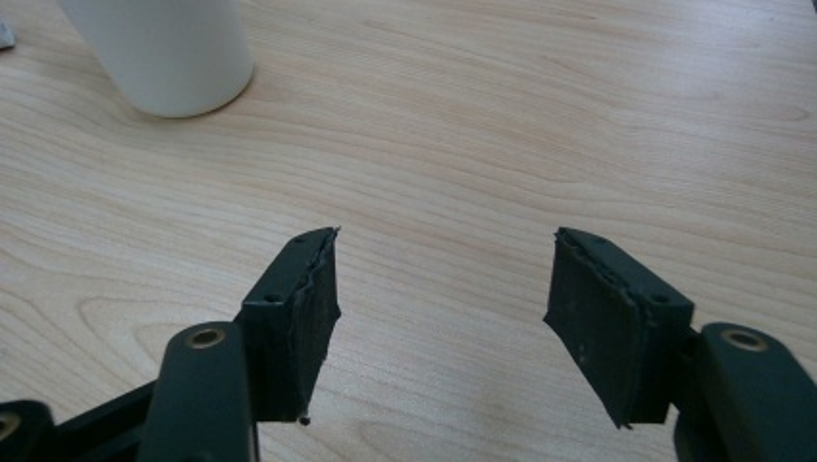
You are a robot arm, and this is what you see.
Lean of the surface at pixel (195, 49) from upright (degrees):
0
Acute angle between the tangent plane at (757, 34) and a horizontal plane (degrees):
0
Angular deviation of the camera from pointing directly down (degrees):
35
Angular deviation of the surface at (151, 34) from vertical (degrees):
3
